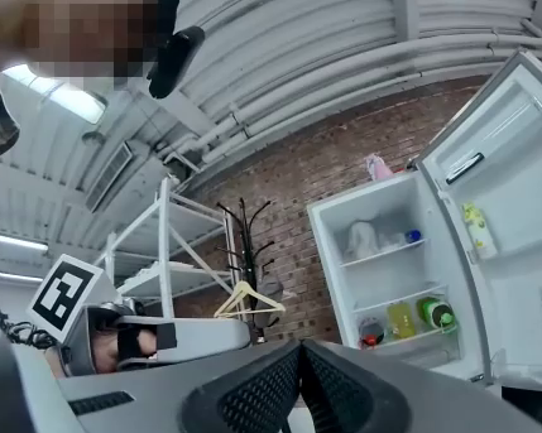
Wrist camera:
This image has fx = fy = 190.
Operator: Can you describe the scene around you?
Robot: I'm in an indoor space with a brick wall, a pale corrugated ceiling and pipes running along it. An open white appliance with a few bottles and other items on its shelves stands on the right. On the left are a white shelving frame, a dark coat stand and a pale hanger, with a black and white square marker nearby.
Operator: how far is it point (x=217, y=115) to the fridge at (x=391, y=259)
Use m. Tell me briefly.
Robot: The distance from point (x=217, y=115) to the fridge at (x=391, y=259) is 1.95 metres.
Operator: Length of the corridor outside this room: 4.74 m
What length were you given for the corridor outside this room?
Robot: The corridor outside this room is 4.74 m long.
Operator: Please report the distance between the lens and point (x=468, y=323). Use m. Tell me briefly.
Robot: The distance between the lens and point (x=468, y=323) is 0.38 metres.
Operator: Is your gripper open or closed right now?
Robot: It looks closed
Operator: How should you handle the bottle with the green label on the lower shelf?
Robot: Grip it gently around its body
